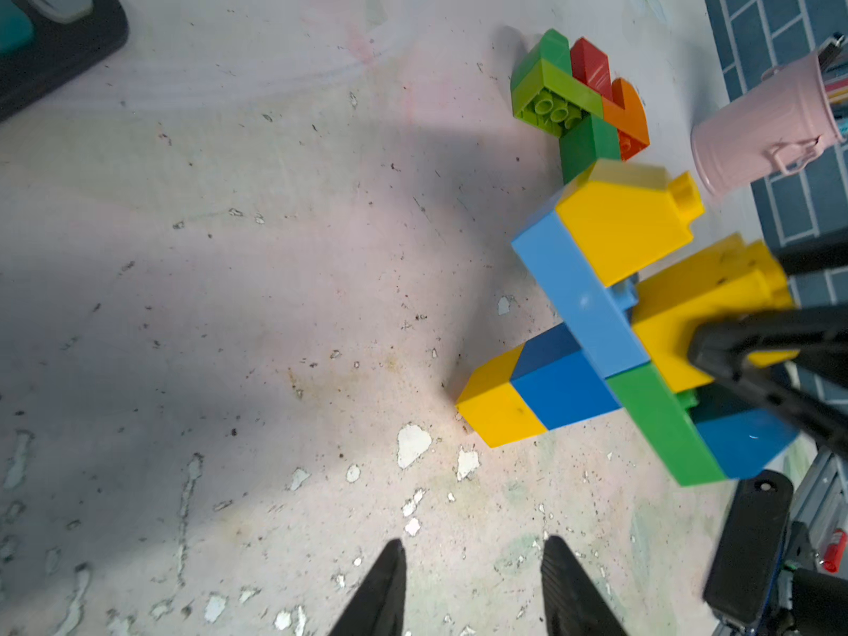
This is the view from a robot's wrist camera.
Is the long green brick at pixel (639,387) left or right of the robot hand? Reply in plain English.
Measured against the claw, the long green brick at pixel (639,387) lies right.
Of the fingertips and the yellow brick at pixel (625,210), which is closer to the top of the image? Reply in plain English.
The yellow brick at pixel (625,210) is closer to the top edge than the fingertips.
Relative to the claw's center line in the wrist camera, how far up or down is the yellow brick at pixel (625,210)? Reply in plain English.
In the eye-in-hand camera, the up/down gap between the gripper's aim and the yellow brick at pixel (625,210) is 7.2 cm up.
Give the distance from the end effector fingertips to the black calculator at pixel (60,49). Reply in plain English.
From the fingertips, the distance to the black calculator at pixel (60,49) comes to 20.3 cm.
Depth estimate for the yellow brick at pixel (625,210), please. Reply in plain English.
The estimated depth of the yellow brick at pixel (625,210) from the camera is 10.8 cm.
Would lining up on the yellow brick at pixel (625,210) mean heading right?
Yep
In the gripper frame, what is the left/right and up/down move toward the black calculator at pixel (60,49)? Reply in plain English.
The sideways and vertical offset from the gripper's axis to the black calculator at pixel (60,49) is 14.1 cm left and 11.7 cm up.
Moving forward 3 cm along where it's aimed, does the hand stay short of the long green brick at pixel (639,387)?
Yep
